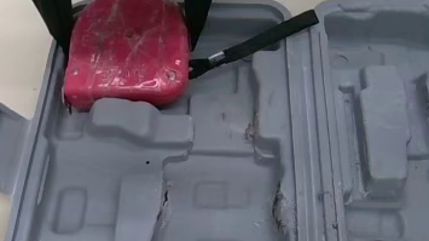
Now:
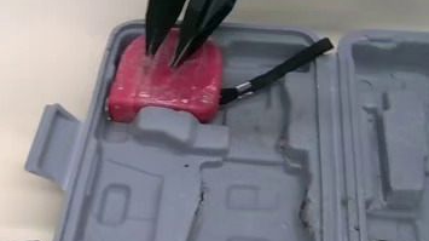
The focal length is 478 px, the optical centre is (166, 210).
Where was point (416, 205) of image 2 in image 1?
[399, 194]
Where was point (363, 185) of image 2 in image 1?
[340, 177]
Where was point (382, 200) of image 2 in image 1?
[362, 190]
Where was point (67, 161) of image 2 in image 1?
[13, 166]
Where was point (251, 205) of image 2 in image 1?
[221, 202]
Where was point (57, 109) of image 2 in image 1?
out of view
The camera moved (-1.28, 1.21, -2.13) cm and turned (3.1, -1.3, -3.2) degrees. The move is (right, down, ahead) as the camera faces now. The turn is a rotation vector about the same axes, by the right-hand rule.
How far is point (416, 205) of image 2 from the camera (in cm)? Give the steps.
Same point in image 1: (399, 194)
Lens distortion: small
Without the rotation = (399, 194) rotated by (-3.1, 1.3, 3.2) degrees = (412, 233)
Parallax in y = 233 - 205 = 28 px
Pixels from centre = 233 - 210 = 23 px
Depth = (focal length * move down - pixels from centre * move ahead) / parallax = (478 * 1.21 - 23 * (-2.13)) / 28 = (578.38 - (-48.99)) / 28 = 627.37 / 28 = 22.4 cm
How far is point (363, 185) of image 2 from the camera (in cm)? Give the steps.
Same point in image 1: (340, 177)
Lens distortion: small
Without the rotation = (340, 177) rotated by (-3.1, 1.3, 3.2) degrees = (353, 213)
Parallax in y = 213 - 185 = 28 px
Pixels from centre = 213 - 210 = 3 px
Depth = (focal length * move down - pixels from centre * move ahead) / parallax = (478 * 1.21 - 3 * (-2.13)) / 28 = (578.38 - (-6.39)) / 28 = 584.77 / 28 = 20.9 cm
